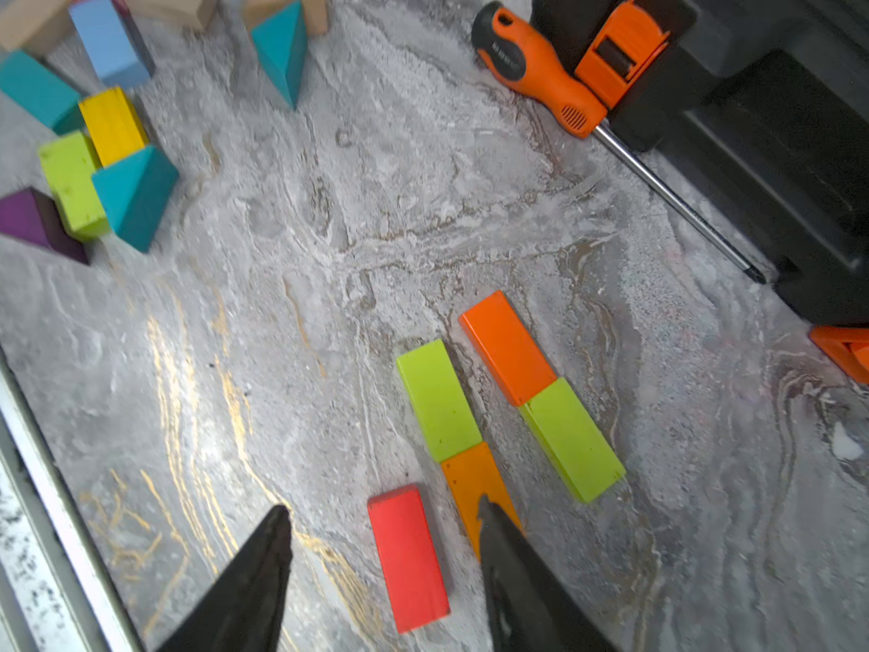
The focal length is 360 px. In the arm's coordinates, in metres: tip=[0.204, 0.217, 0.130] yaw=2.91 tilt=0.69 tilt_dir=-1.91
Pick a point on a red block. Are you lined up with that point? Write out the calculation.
Red block: at (408, 556)
Where the gripper would land if lowered vertically: (372, 459)
Error right in the picture ~ 0.020 m
Error up in the picture ~ -0.044 m
Picture right, in the arm's axes = (cos(yaw), sin(yaw)) = (cos(2.91), sin(2.91)) = (-0.973, 0.230)
Picture up, in the arm's axes = (-sin(yaw), cos(yaw)) = (-0.230, -0.973)
Move = error right * picture right + error up * picture up = 0.020 * (-0.973, 0.230) + (-0.044) * (-0.230, -0.973) = (-0.009, 0.047) m
New position = tip + move = (0.204, 0.217) + (-0.009, 0.047) = (0.195, 0.264) m
Length of the move = sqrt((-0.009)**2 + 0.047**2) = 0.048 m
Lined up (within 0.02 m)? 0.048 >= 0.02, so no
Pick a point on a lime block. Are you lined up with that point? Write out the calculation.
Lime block: at (572, 440)
Where the gripper would land if lowered vertically: (372, 459)
Error right in the picture ~ 0.113 m
Error up in the picture ~ 0.011 m
Picture right, in the arm's axes = (cos(yaw), sin(yaw)) = (cos(2.91), sin(2.91)) = (-0.973, 0.230)
Picture up, in the arm's axes = (-sin(yaw), cos(yaw)) = (-0.230, -0.973)
Move = error right * picture right + error up * picture up = 0.113 * (-0.973, 0.230) + 0.011 * (-0.230, -0.973) = (-0.112, 0.015) m
New position = tip + move = (0.204, 0.217) + (-0.112, 0.015) = (0.092, 0.232) m
Length of the move = sqrt((-0.112)**2 + 0.015**2) = 0.113 m
Lined up (within 0.02 m)? 0.113 >= 0.02, so no
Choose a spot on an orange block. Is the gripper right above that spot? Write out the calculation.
Orange block: at (507, 346)
Where the gripper would land if lowered vertically: (372, 459)
Error right in the picture ~ 0.079 m
Error up in the picture ~ 0.062 m
Picture right, in the arm's axes = (cos(yaw), sin(yaw)) = (cos(2.91), sin(2.91)) = (-0.973, 0.230)
Picture up, in the arm's axes = (-sin(yaw), cos(yaw)) = (-0.230, -0.973)
Move = error right * picture right + error up * picture up = 0.079 * (-0.973, 0.230) + 0.062 * (-0.230, -0.973) = (-0.091, -0.042) m
New position = tip + move = (0.204, 0.217) + (-0.091, -0.042) = (0.113, 0.175) m
Length of the move = sqrt((-0.091)**2 + (-0.042)**2) = 0.100 m
Lined up (within 0.02 m)? 0.100 >= 0.02, so no
